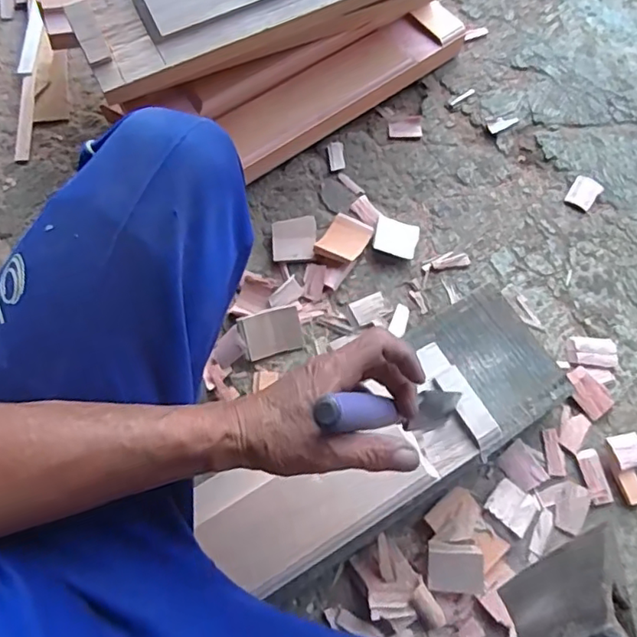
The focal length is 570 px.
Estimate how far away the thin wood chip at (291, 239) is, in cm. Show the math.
Endpoints: (294, 218), (293, 263)
Physical span ≈ 6.0 cm
Span in the image = √((294 − 293)² + (263 − 218)²) = 45 px
Distance = focal length × physical span / span in the image = 570 × 6.0 / 45 = 76.0 cm
